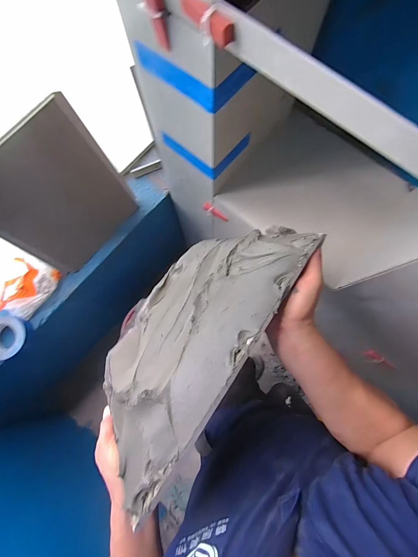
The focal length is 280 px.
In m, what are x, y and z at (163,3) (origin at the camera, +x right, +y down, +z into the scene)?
(-0.052, -0.316, 0.313)

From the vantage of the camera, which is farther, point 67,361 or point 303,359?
point 67,361

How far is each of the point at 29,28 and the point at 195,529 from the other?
2.801 ft

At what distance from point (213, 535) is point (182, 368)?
0.509 ft

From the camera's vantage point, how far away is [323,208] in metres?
0.727

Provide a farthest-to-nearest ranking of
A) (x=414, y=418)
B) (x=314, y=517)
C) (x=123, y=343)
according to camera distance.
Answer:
1. (x=414, y=418)
2. (x=123, y=343)
3. (x=314, y=517)

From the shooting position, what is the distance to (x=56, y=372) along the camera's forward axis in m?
1.039

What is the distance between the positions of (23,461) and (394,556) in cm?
115.0

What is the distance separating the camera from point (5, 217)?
0.625 m

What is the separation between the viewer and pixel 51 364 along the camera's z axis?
3.318 ft

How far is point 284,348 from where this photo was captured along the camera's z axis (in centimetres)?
34.2

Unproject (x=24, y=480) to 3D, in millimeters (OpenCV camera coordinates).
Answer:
(-608, 667, 929)

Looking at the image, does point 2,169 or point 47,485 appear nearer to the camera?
point 2,169

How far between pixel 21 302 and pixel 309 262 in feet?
2.596

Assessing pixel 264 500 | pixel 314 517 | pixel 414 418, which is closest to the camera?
pixel 314 517

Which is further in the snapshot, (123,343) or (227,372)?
(123,343)

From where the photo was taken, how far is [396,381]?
2.421 feet

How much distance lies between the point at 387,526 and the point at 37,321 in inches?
35.15

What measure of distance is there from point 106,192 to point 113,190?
0.021 meters

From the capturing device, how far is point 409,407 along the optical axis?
739 mm

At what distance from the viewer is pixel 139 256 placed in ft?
3.216

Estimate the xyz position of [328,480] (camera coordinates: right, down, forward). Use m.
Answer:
(0.121, 0.205, 0.281)

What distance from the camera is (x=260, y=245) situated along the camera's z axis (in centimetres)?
36.6
